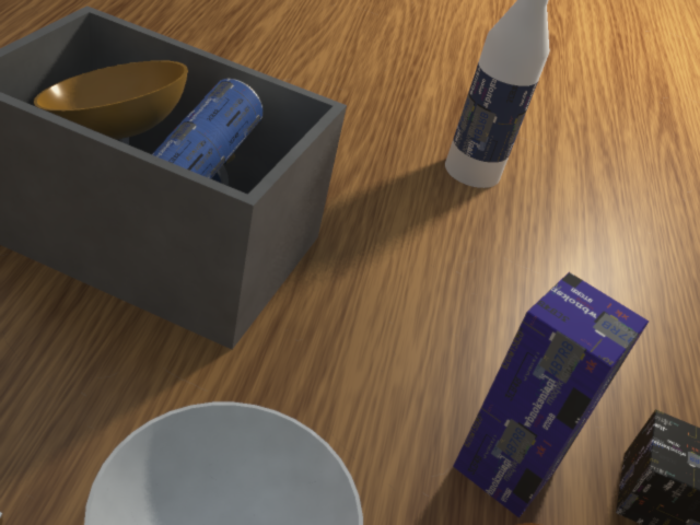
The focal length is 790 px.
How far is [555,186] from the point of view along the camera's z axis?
1069 millimetres

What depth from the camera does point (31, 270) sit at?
0.762 meters

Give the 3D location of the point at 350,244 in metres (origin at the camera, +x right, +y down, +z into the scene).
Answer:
(0.001, -0.020, 0.889)

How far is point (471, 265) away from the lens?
35.58 inches

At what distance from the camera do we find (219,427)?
619 mm

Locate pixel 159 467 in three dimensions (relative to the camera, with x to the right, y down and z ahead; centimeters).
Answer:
(-14.4, 15.5, 59.8)

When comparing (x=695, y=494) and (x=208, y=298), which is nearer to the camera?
(x=695, y=494)

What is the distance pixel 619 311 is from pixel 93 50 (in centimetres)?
60.1

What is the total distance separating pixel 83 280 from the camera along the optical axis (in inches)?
30.00

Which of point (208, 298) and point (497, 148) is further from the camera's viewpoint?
point (497, 148)

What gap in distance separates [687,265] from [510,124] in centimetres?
28.5

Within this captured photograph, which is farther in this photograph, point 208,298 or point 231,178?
point 231,178

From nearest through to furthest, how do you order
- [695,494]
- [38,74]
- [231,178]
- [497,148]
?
[695,494]
[38,74]
[231,178]
[497,148]

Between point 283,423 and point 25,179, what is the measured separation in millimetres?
328

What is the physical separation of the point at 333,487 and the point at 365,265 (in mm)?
319

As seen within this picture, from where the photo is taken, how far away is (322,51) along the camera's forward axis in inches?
48.64

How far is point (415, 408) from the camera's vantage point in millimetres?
727

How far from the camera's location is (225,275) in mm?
684

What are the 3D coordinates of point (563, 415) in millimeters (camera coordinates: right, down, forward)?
(157, 112, 581)

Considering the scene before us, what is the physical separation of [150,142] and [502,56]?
416 millimetres

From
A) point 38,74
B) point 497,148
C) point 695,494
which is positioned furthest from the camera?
point 497,148

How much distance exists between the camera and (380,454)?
26.78 inches

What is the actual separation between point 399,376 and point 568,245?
336 millimetres
